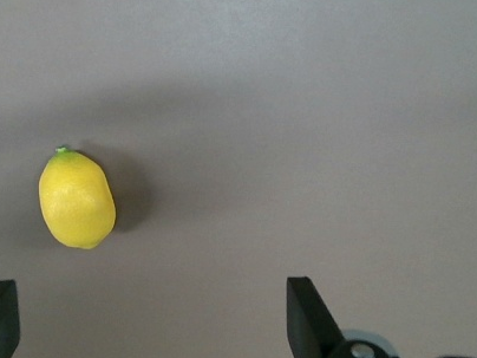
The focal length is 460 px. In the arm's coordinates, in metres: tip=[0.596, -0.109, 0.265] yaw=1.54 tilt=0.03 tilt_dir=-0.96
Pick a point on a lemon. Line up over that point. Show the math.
Lemon: at (78, 200)
Where the gripper would land: (176, 142)
Gap right in the picture ≈ -0.081 m
Gap up in the picture ≈ -0.038 m
Picture right, in the arm's axes = (cos(yaw), sin(yaw)) = (cos(1.54), sin(1.54)) = (0.031, 1.000)
Picture up, in the arm's axes = (-sin(yaw), cos(yaw)) = (-1.000, 0.031)
Move = gap right * picture right + gap up * picture up = -0.081 * (0.031, 1.000) + (-0.038) * (-1.000, 0.031) = (0.035, -0.082) m
New position = tip + move = (0.596, -0.109) + (0.035, -0.082) = (0.631, -0.191) m
Distance to move = sqrt(0.035^2 + (-0.082)^2) = 0.089 m
Already lined up (within 0.02 m)? 0.089 >= 0.02, so no
